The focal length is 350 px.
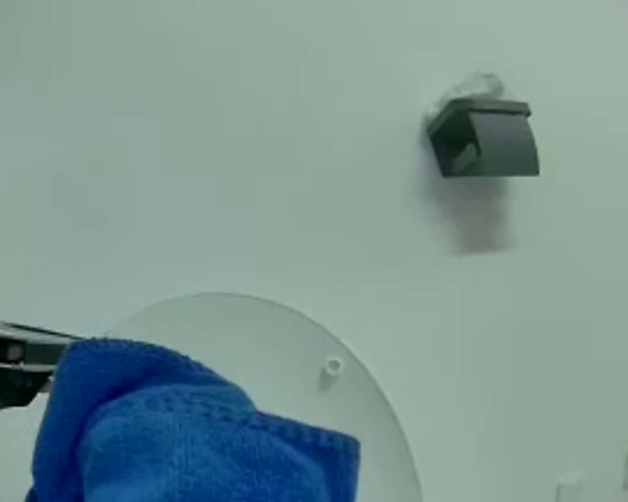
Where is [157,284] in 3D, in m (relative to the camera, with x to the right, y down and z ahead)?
(-0.260, 0.049, 0.560)

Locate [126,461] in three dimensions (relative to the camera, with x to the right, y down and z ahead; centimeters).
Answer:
(-4.6, 5.5, 7.2)

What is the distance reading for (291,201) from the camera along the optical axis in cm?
64.4

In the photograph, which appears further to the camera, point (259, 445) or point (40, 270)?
point (40, 270)

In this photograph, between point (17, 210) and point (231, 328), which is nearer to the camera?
point (231, 328)

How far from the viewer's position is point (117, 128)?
0.615m

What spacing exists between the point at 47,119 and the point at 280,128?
0.467m

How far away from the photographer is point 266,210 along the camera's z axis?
0.631 m

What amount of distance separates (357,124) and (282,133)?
140 millimetres

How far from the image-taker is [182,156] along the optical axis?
2.048 feet

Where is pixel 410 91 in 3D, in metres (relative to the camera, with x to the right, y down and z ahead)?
(0.202, -0.312, 0.754)

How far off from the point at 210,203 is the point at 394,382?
440 millimetres

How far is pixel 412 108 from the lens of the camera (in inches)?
29.29

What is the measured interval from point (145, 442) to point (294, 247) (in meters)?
0.553

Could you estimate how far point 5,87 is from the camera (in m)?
0.596

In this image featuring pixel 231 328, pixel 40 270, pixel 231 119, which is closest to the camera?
pixel 231 328

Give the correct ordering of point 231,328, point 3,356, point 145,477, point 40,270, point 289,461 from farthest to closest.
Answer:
point 40,270 → point 231,328 → point 3,356 → point 289,461 → point 145,477

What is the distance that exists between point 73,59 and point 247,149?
447mm

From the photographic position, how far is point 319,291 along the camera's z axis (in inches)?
24.32

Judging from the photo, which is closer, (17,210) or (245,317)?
(245,317)

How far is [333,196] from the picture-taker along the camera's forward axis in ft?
2.172

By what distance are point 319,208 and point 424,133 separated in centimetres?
26.7

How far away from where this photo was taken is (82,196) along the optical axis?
0.568m
